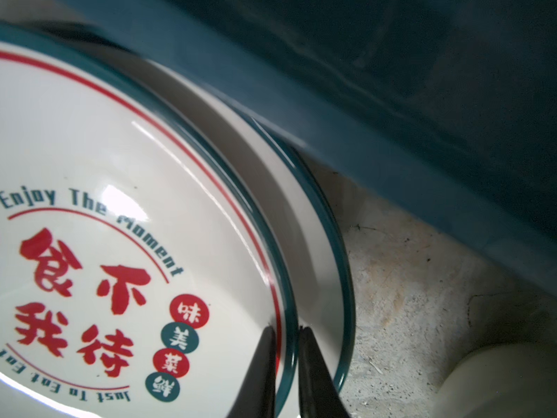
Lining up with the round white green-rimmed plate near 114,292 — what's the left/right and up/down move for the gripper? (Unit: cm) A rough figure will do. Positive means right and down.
(-7, -1)

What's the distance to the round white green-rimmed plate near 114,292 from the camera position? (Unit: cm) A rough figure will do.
10

